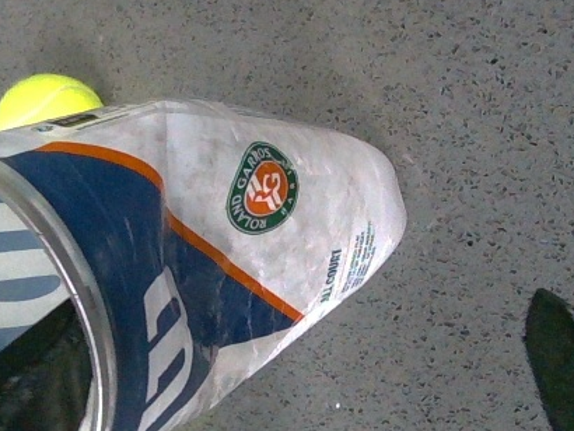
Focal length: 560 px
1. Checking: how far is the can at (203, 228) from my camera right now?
13.8 cm or so.
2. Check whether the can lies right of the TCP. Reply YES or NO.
NO.
